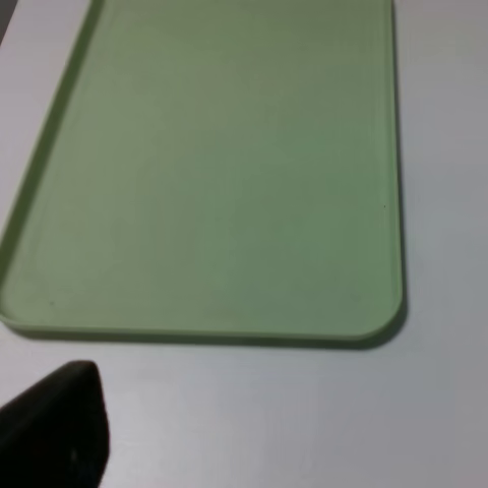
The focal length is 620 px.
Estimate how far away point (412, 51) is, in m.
0.550
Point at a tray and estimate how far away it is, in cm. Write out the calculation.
Location: (208, 193)
Edge pixels: (27, 171), (397, 171)
Apparent size = 397 − 27 = 370 px
Real size ≈ 27.1 cm
Depth = focal length × real size / apparent size = 620 × 27.1 / 370 = 45.4 cm
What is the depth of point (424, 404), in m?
0.367
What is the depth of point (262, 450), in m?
0.349
